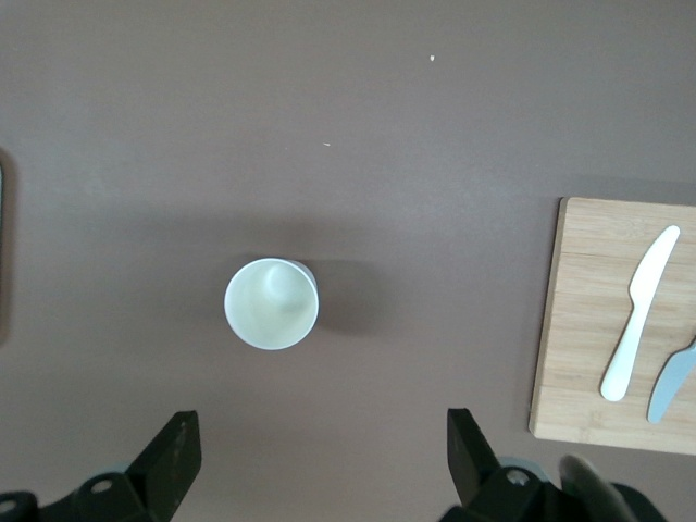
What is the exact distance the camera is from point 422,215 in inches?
16.17

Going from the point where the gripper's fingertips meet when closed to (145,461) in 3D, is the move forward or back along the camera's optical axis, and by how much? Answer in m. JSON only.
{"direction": "back", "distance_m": 0.048}

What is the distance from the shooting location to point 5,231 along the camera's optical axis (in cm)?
43.1

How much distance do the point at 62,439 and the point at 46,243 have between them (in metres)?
0.214

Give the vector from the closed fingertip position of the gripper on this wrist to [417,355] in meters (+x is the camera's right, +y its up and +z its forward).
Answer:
(0.078, -0.034, 0.262)

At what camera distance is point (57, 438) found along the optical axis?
0.453 metres

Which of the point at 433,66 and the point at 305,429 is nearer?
the point at 433,66

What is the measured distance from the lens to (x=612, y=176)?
39.8cm

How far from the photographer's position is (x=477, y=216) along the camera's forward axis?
40.8cm

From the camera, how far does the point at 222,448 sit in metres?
0.446

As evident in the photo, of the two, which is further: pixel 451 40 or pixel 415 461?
pixel 415 461

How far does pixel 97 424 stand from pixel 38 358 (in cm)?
9.4

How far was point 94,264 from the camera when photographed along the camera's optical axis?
1.414 ft

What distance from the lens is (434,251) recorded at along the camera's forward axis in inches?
16.30

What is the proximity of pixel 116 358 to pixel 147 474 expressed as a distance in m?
0.382

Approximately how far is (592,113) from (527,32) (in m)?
0.097

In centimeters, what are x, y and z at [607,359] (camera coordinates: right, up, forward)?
(24.9, -9.4, 40.4)

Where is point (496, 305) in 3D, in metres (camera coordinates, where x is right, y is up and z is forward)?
(0.144, -0.042, 0.416)

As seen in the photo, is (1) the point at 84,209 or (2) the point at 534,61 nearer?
(2) the point at 534,61

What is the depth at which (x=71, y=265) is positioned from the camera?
432mm

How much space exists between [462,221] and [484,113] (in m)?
0.104

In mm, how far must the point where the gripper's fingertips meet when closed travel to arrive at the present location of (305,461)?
319

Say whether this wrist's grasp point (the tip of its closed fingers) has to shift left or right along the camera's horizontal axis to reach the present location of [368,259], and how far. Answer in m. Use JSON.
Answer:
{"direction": "right", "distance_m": 0.028}

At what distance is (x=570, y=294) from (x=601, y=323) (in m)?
0.042

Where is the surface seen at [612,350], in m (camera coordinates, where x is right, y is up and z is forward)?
(0.253, -0.085, 0.403)
